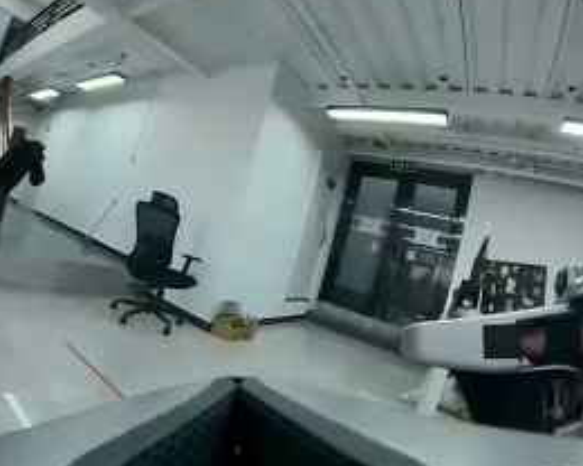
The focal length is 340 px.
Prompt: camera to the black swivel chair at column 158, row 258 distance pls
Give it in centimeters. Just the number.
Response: 296.8

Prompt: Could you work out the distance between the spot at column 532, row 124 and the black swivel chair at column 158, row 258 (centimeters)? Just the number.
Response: 411.5

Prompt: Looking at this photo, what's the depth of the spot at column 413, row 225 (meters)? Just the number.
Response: 4.947

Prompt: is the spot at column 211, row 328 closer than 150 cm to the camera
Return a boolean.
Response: false

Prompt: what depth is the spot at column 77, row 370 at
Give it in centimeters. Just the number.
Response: 154.4

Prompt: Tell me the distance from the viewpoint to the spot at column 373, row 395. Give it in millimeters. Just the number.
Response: 2658

